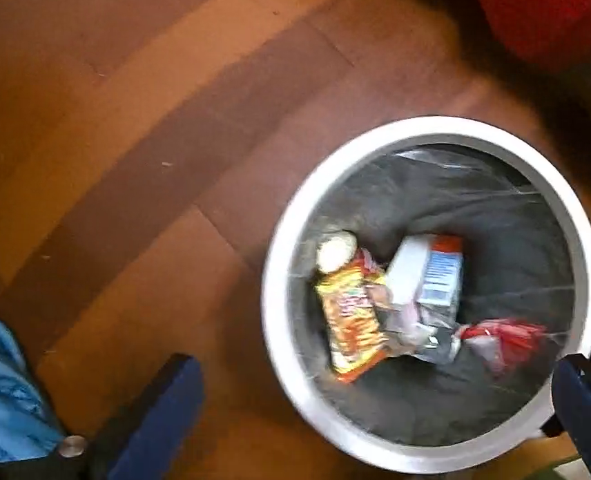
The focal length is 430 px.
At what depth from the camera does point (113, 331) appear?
1.726 feet

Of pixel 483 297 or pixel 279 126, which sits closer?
pixel 483 297

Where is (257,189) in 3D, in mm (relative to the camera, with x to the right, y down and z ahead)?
(-50, -65, 550)

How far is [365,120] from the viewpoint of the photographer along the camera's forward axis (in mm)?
564

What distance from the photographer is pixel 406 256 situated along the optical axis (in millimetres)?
438

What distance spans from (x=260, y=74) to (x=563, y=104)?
48.8cm

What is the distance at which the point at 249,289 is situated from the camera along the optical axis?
536 mm

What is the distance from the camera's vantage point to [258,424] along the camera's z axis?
51.7cm

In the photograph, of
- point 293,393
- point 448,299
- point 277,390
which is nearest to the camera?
point 293,393

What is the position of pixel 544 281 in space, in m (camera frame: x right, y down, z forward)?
(0.210, 0.037, 0.316)

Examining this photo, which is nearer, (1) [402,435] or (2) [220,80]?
(1) [402,435]

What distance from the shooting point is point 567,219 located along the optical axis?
27.1 centimetres

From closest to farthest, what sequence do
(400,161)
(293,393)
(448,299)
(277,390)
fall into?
(293,393) < (400,161) < (448,299) < (277,390)

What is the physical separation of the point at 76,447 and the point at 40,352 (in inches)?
22.01

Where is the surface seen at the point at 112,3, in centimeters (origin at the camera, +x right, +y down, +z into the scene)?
(-32.2, -38.0, 57.7)

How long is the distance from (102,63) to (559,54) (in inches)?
26.22

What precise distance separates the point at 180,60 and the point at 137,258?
28.6 centimetres

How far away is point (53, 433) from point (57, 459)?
484mm

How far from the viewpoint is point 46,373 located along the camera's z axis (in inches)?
20.31

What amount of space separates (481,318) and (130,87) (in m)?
0.56

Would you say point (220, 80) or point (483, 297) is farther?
point (220, 80)

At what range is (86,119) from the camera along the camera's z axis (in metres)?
0.56

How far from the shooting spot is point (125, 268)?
0.54m
